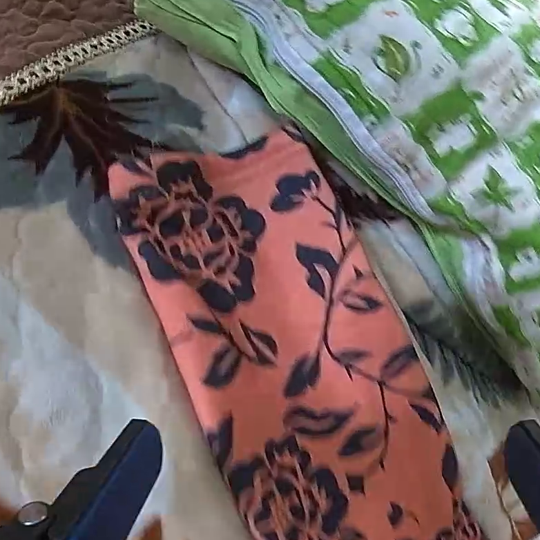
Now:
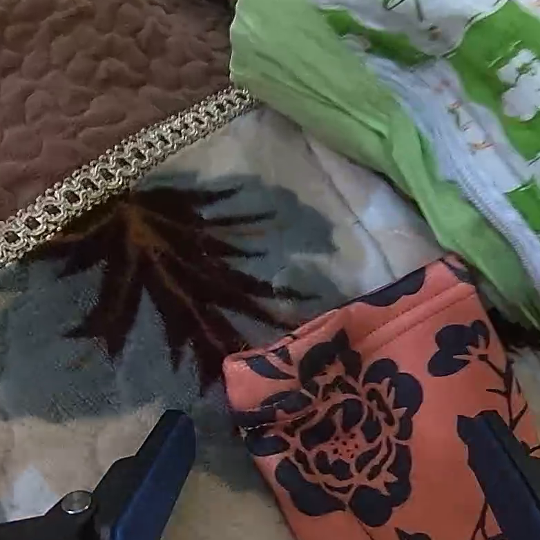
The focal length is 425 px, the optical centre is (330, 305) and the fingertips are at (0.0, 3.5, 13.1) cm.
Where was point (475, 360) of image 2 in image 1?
[309, 201]
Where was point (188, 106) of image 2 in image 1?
[104, 32]
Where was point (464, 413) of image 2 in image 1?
[300, 242]
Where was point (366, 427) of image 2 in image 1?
[211, 230]
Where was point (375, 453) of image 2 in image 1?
[220, 254]
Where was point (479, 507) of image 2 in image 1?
[320, 322]
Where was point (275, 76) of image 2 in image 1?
[163, 7]
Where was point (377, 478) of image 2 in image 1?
[222, 276]
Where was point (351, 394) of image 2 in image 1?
[199, 205]
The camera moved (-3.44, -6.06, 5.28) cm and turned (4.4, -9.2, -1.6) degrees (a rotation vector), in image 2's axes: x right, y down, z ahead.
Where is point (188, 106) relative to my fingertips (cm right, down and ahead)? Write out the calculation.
Match in image 1: (104, 32)
Lens distortion: too large to triangulate
Depth ≈ 15.0 cm
Right of the camera ≈ -5.7 cm
Down from the camera ≈ -8.0 cm
From the fingertips = (right, down, depth) − fingertips = (-5.7, -8.0, 15.0) − (0.0, 3.5, 13.1) = (-5.7, -11.5, 1.9) cm
Between the fingers? no
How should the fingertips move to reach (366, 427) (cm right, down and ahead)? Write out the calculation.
Match in image 1: (211, 230)
Lens distortion: small
With the camera's turn undone = (211, 230) rotated by (-4.4, 9.2, 1.6) degrees = (284, 263)
Disparity in y = 263 − 427 = -164 px
Pixels from centre = 263 − 305 = -42 px
Depth = (focal length × move down − pixels from centre × move ahead) / disparity = (425 × (-6.06) − (-42) × 5.28) / (-164) = (-2575.5 − (-221.76)) / (-164) = -2353.74 / (-164) = 14.4 cm
Right of the camera ≈ 1.3 cm
Down from the camera ≈ 4.3 cm
From the fingertips = (right, down, depth) − fingertips = (1.3, 4.3, 14.4) − (0.0, 3.5, 13.1) = (1.3, 0.8, 1.3) cm
Between the fingers? maybe
